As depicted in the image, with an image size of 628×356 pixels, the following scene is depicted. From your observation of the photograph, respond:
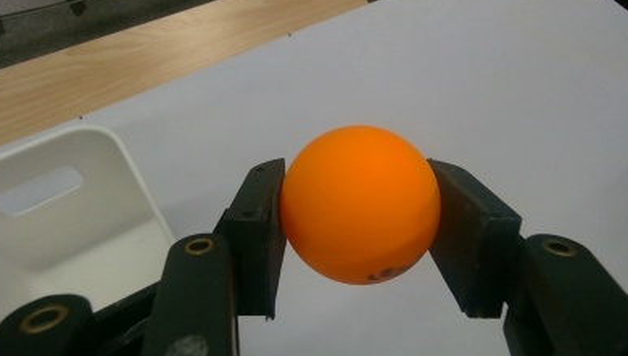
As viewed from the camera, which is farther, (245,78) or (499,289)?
(245,78)

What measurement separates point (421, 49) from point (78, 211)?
0.332 meters

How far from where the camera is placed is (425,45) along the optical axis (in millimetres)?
365

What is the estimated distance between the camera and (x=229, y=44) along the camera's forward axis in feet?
1.204

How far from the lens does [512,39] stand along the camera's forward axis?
38.3cm

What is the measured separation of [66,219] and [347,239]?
0.205 metres

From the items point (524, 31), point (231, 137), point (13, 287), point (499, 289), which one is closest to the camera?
point (499, 289)

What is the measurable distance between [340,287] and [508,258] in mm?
185

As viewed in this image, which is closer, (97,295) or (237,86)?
(97,295)

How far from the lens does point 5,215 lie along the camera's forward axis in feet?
0.609

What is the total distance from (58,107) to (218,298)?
0.339 meters

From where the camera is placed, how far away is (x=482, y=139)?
317 mm

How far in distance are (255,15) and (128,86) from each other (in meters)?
0.157

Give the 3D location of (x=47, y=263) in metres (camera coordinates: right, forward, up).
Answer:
(-0.170, 0.223, -0.055)

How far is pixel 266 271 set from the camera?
77 mm

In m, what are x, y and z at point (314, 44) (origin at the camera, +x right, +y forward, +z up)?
(0.001, 0.349, 0.133)

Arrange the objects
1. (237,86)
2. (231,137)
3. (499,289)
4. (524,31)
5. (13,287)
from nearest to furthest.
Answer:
(499,289) → (13,287) → (231,137) → (237,86) → (524,31)

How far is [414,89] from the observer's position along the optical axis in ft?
1.103

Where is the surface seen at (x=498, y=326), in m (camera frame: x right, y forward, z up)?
(0.132, 0.244, -0.106)

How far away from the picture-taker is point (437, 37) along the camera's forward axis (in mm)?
372

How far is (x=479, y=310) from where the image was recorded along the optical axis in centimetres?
7.8

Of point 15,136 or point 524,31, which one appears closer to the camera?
point 15,136

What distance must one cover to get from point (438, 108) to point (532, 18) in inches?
7.71
